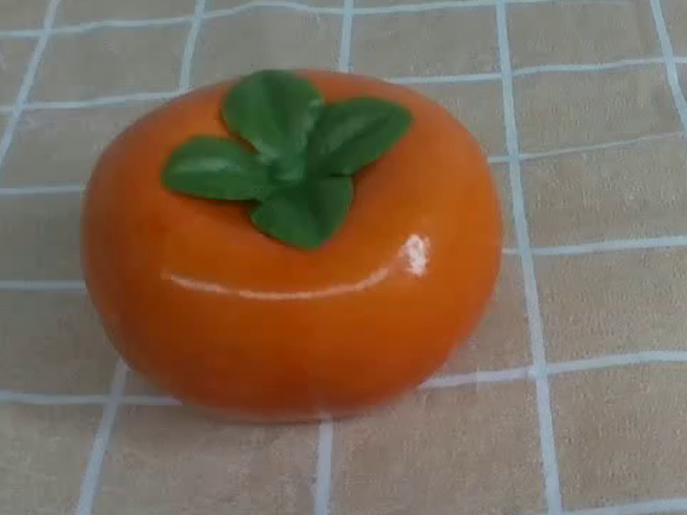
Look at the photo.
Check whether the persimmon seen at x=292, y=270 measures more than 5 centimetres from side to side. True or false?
True.
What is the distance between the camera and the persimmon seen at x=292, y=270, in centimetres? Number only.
25.2
